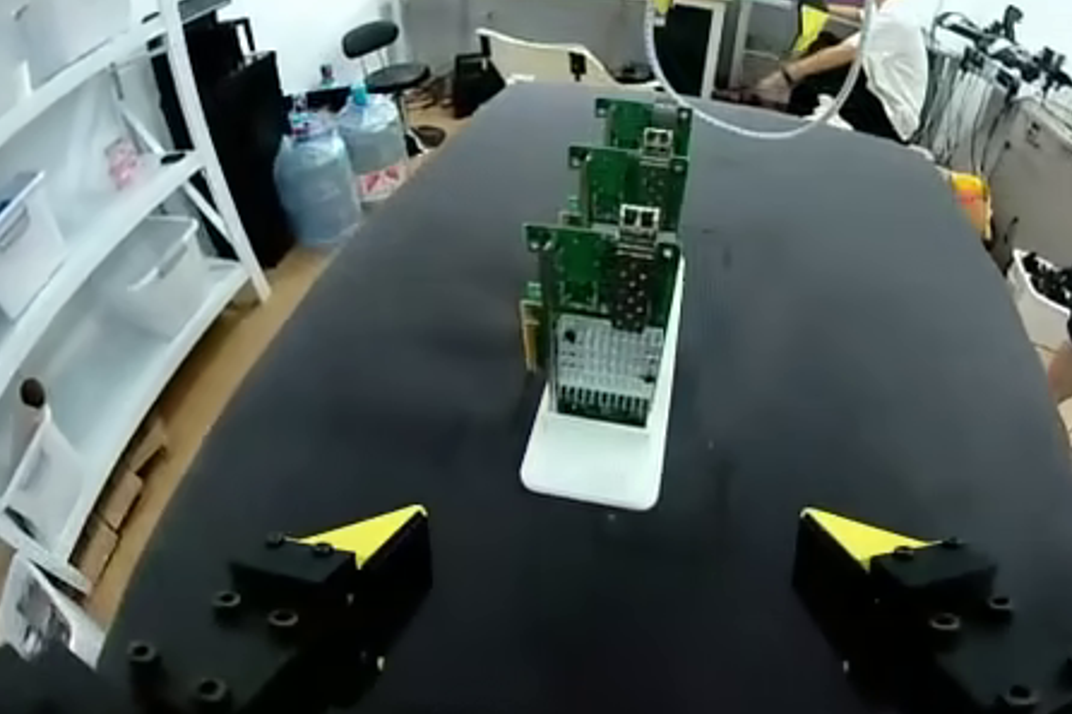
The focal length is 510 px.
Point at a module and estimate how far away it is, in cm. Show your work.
Location: (594, 308)
Opposite edges: (535, 253), (678, 265)
Span in pixels = sqrt((678 - 535)^2 + (265 - 253)^2) = 144 px
True span: about 5.8 cm
Distance = focal length * true span / span in pixels = 510 * 5.8 / 144 = 20.5 cm
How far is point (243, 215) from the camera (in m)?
1.33
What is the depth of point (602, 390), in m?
0.26
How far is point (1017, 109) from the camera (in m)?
1.42
